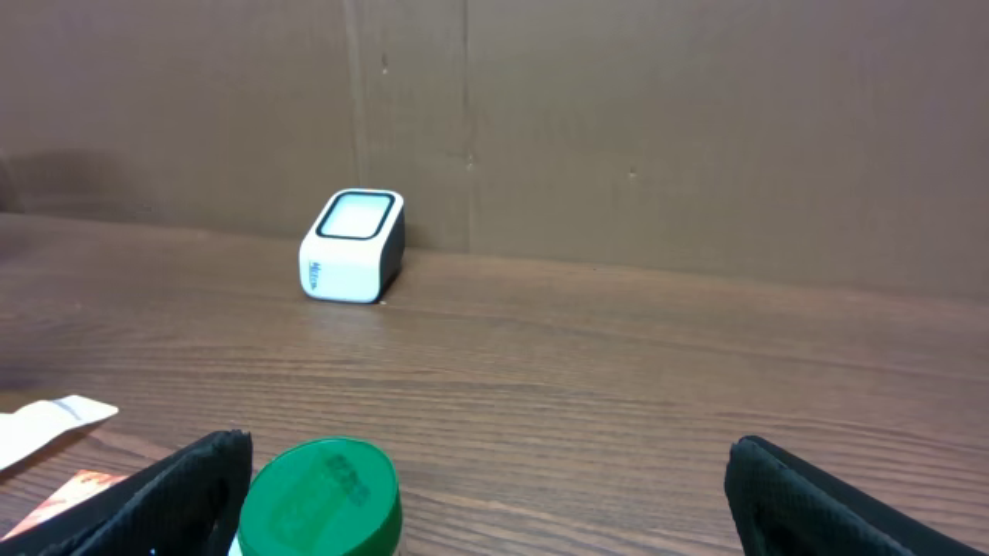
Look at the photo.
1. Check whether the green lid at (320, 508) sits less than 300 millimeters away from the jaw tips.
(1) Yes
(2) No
(1)
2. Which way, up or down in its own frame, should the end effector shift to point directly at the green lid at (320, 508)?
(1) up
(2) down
(2)
